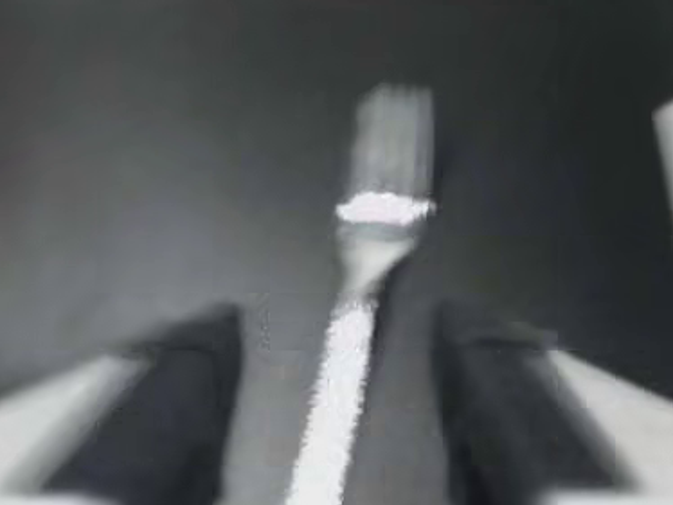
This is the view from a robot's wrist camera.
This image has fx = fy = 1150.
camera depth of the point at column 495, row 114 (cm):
44
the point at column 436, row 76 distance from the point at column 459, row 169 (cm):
4
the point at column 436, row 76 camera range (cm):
45
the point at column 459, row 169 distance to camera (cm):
43
